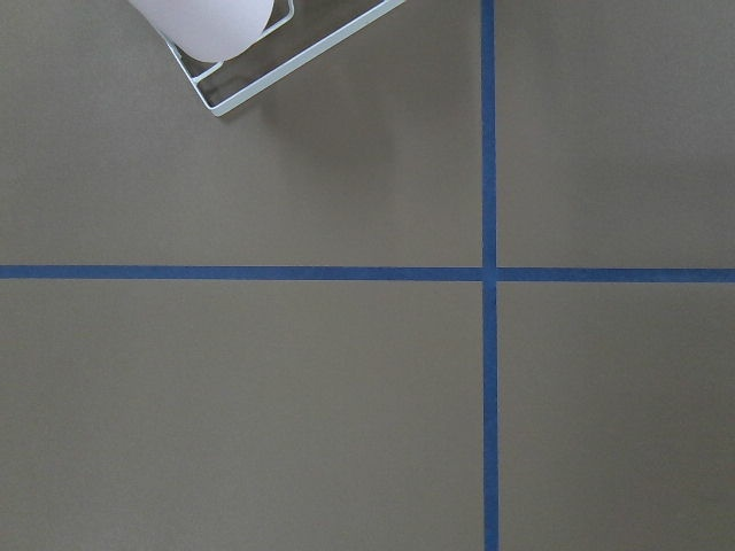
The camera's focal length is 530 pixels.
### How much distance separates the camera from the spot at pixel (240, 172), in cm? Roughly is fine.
39 centimetres

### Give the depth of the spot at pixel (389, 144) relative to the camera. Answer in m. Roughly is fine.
0.39 metres

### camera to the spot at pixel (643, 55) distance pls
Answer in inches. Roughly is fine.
15 inches

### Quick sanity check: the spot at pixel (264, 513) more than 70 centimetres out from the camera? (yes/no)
No

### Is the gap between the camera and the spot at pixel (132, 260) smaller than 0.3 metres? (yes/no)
No

